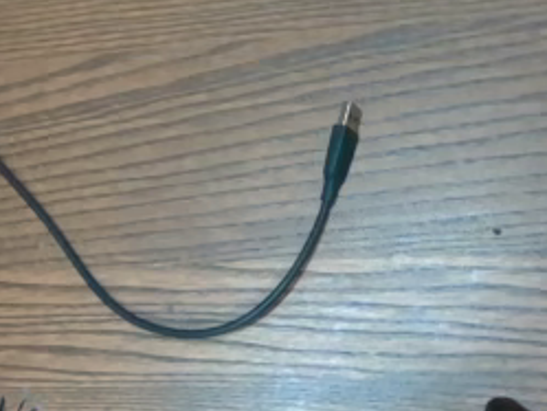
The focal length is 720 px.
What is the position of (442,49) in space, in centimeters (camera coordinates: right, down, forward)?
(8.5, -7.9, 35.8)

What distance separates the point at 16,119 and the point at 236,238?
145mm

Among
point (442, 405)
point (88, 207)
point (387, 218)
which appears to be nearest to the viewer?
point (442, 405)

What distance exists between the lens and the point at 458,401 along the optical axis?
318 millimetres

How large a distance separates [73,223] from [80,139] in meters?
0.05

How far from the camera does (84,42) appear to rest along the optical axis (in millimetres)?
396

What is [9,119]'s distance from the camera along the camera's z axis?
392mm

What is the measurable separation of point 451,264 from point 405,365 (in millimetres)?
51

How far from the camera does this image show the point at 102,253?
0.36 meters

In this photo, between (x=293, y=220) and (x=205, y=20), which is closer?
(x=293, y=220)

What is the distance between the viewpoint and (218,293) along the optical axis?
348 mm

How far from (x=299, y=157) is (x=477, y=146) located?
86 millimetres

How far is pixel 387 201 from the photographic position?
0.34 meters

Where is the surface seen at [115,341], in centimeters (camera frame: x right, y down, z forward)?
(-7.8, 6.6, 35.1)

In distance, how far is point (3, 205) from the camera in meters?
0.38

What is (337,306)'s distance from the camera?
337 millimetres

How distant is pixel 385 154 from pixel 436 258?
5.6cm

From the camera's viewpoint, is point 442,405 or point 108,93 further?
point 108,93

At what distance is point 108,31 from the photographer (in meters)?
0.40

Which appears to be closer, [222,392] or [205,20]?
[222,392]

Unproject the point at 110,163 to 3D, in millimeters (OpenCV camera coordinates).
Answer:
(-86, -22, 374)

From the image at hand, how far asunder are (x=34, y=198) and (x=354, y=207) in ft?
0.56

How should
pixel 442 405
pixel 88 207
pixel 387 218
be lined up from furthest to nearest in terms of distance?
pixel 88 207 > pixel 387 218 > pixel 442 405
